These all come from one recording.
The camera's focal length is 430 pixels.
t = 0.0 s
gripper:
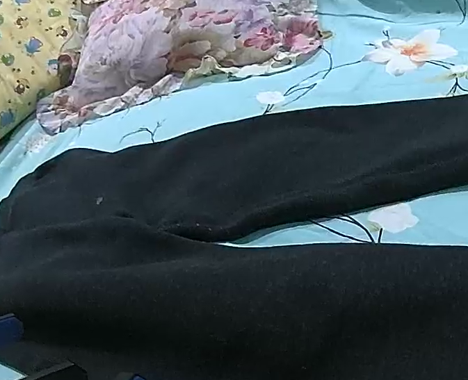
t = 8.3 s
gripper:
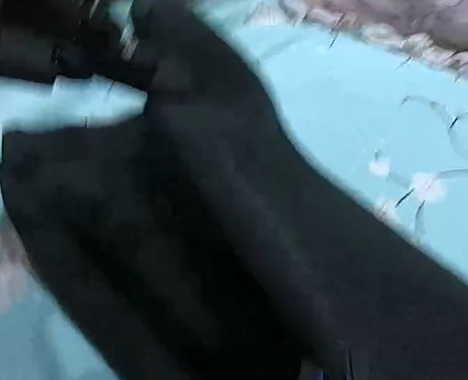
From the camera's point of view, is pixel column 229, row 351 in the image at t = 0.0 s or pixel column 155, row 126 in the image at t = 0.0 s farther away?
The more distant is pixel column 155, row 126 in the image at t = 0.0 s.

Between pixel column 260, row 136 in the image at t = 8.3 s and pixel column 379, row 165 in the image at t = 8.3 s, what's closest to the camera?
Pixel column 260, row 136 in the image at t = 8.3 s is nearer the lens.

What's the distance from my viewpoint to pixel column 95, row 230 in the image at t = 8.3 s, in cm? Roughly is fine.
Roughly 21 cm from the viewpoint.

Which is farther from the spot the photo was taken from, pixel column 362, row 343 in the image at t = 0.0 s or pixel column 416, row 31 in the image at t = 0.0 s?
My answer is pixel column 416, row 31 in the image at t = 0.0 s.

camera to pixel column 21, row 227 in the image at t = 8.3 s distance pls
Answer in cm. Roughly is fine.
23 cm.

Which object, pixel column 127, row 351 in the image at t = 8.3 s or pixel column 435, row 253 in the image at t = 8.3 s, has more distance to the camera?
My answer is pixel column 435, row 253 in the image at t = 8.3 s.

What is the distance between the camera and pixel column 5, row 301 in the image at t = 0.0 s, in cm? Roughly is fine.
Maybe 28 cm.

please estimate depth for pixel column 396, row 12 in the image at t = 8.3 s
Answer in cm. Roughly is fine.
The depth is 45 cm.

